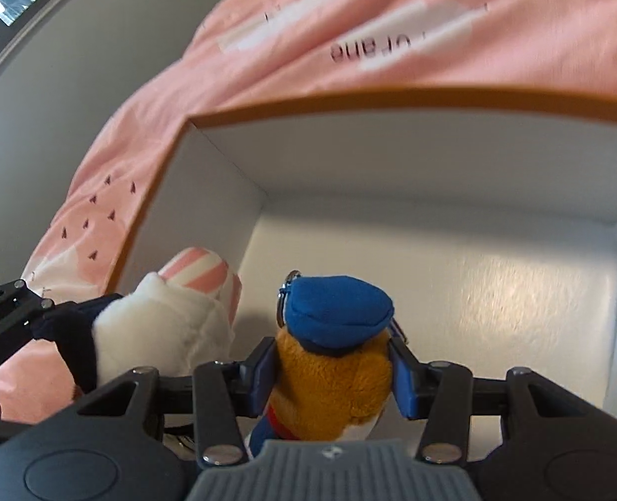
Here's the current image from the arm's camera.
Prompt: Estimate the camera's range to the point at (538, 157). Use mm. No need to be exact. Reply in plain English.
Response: It's 166 millimetres away.

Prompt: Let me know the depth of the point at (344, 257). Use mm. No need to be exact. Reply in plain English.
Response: Roughly 281 millimetres from the viewpoint.

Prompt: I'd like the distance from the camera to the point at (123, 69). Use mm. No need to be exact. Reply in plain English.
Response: Its depth is about 1266 millimetres.

